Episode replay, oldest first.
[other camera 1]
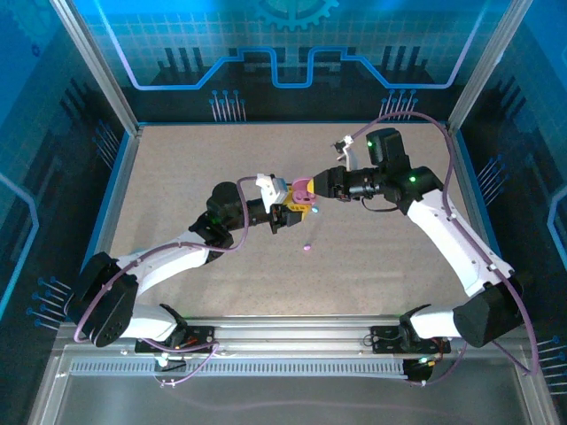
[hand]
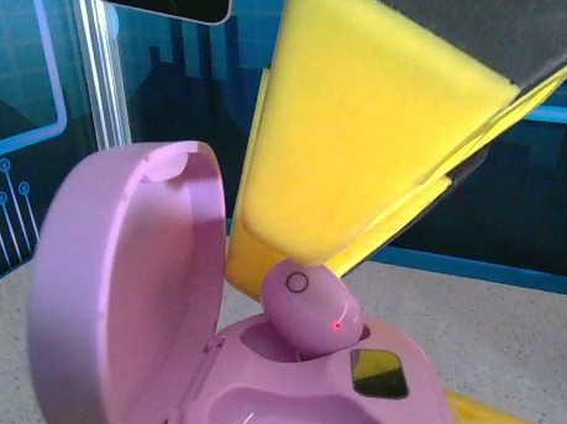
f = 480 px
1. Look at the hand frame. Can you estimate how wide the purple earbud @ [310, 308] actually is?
1.9 cm
